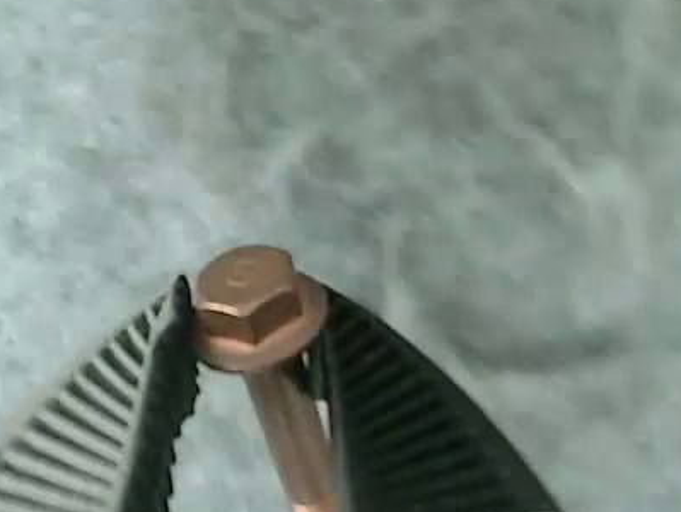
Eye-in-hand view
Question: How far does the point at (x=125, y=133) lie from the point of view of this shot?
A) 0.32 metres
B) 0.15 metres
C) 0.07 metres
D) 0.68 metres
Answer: B) 0.15 metres

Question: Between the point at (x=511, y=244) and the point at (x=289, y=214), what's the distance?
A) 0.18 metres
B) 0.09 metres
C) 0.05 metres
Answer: C) 0.05 metres

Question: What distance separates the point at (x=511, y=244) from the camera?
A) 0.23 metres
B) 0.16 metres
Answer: B) 0.16 metres

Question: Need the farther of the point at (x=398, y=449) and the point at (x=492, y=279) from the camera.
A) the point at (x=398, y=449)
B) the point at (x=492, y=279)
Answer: B) the point at (x=492, y=279)

